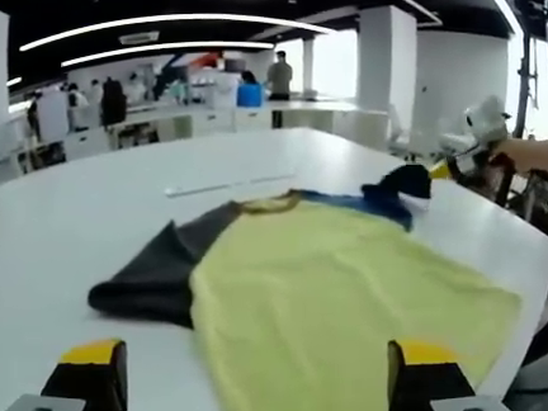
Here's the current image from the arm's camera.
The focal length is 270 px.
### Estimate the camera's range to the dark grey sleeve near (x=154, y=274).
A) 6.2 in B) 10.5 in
B

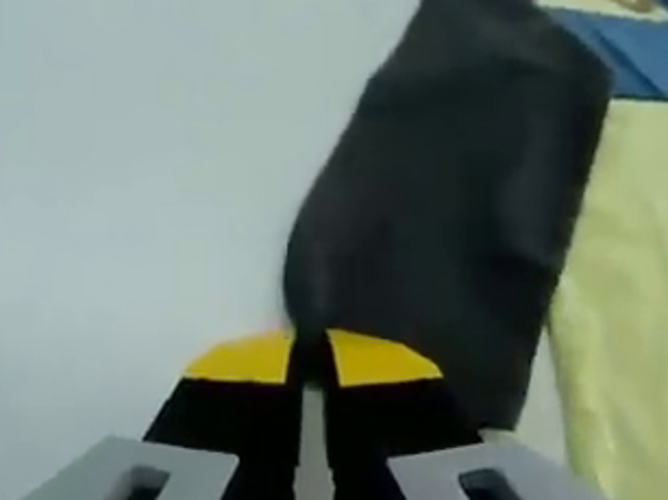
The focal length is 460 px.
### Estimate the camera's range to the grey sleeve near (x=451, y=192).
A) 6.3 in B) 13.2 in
A

